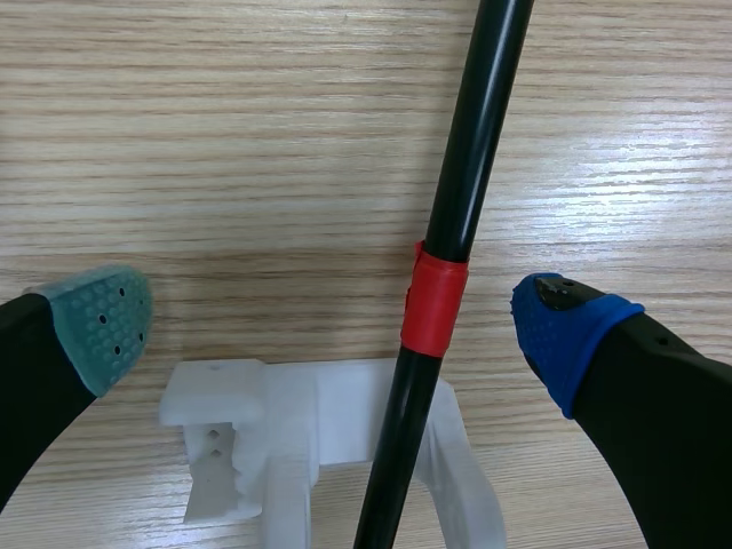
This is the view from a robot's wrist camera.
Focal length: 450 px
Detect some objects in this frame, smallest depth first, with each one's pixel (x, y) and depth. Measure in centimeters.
- black rod: [491, 65], 8.5 cm
- white plastic bracket: [259, 436], 12.9 cm

